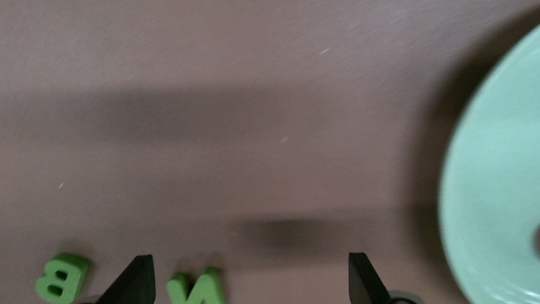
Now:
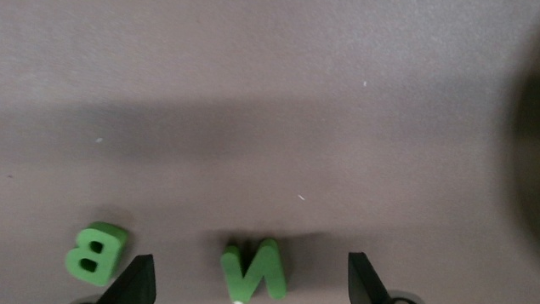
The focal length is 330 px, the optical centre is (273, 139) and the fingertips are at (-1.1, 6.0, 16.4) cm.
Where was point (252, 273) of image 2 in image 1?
[194, 297]
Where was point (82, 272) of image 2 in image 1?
[50, 296]
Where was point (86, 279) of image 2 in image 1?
[54, 302]
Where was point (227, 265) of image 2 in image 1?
[172, 291]
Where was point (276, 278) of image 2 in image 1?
[214, 301]
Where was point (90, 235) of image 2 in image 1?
[56, 265]
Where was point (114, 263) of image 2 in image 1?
[77, 289]
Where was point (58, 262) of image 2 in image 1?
[29, 287]
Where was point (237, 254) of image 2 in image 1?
[182, 280]
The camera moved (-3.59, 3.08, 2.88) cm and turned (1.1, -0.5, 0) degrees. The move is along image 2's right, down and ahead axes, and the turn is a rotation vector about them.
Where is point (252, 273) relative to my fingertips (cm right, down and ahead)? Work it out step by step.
In image 1: (194, 297)
Lens distortion: small
With the camera's turn undone = (194, 297) rotated by (-1.1, 0.5, 0) degrees = (196, 305)
Disparity in x = 196 - 252 = -56 px
Pixels from centre = 196 - 273 = -77 px
Depth = (focal length * move right - pixels from centre * move ahead) / disparity = (330 * (-3.59) - (-77) * 2.88) / (-56) = (-1184.7 - (-221.76)) / (-56) = -962.94 / (-56) = 17.2 cm
Right of the camera = (x - centre x) * depth / focal length = (252 - 273) * 17.2 / 330 = -1.1 cm
Down from the camera = (y - centre y) * depth / focal length = (273 - 139) * 17.2 / 330 = 7.0 cm
From the fingertips = (right, down, depth) - fingertips = (-1.1, 7.0, 17.2) - (-1.1, 6.0, 16.4) = (0.0, 1.0, 0.8) cm
Is that point where the fingertips would close? maybe
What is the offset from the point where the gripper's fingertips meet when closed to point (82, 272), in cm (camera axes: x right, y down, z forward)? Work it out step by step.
In image 1: (50, 296)
Lens distortion: small
With the camera's turn undone = (50, 296) rotated by (-1.1, 0.5, 0) degrees = (52, 303)
Disparity in y = 303 - 272 = 31 px
Pixels from centre = 303 - 139 = 164 px
Depth = (focal length * move down - pixels from centre * move ahead) / disparity = (330 * 3.08 - 164 * 2.88) / 31 = (1016.4 - 472.32) / 31 = 544.08 / 31 = 17.6 cm
Right of the camera ≈ -10.3 cm
Down from the camera ≈ 7.2 cm
From the fingertips = (right, down, depth) - fingertips = (-10.3, 7.2, 17.6) - (-1.1, 6.0, 16.4) = (-9.2, 1.2, 1.2) cm
Is that point where the fingertips would close? no
